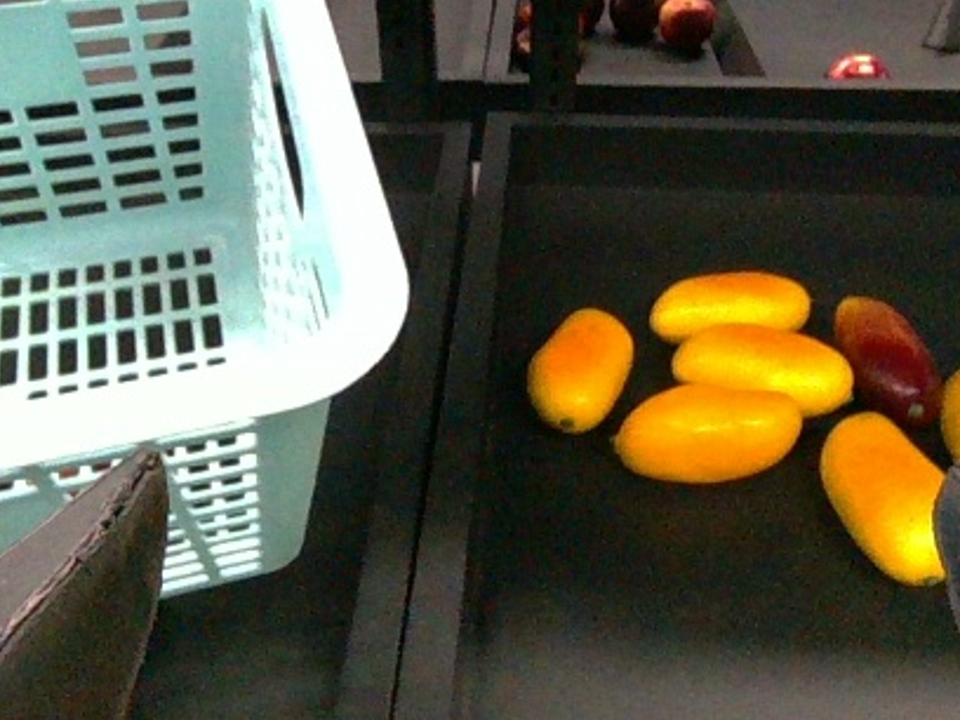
Determine whether the dark red fruit is narrower than 7 centimetres. Reply YES or NO. -> YES
Distance between the basket located at column 27, row 177 and the dark red fruit located at column 890, row 356 please
Roughly is fine. Write numbers in words. -> Fifty-five centimetres
In this picture, how far from the camera is the dark red fruit? Roughly is fine. Write numbers in words. -> Sixty-five centimetres
please estimate depth for the basket
Roughly is fine. Write numbers in words. -> Forty-five centimetres
